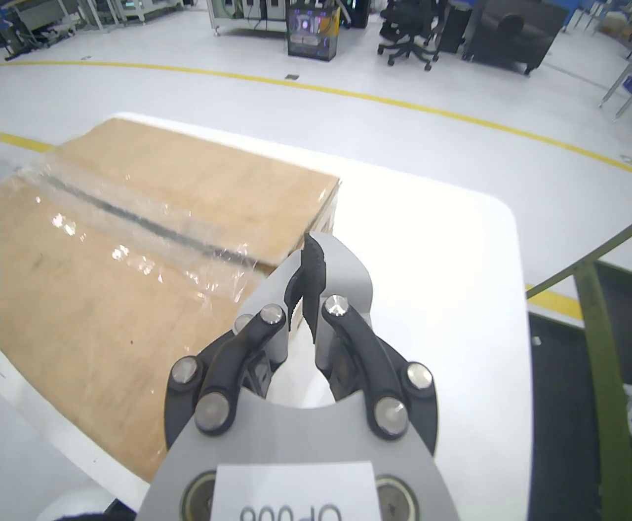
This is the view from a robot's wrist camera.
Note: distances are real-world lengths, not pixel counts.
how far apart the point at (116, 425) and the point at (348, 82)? about 2538 mm
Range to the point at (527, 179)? about 1369 mm
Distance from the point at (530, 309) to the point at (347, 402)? about 1273 mm
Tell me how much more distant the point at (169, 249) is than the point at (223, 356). about 105 mm
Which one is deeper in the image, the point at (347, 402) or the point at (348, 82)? the point at (348, 82)
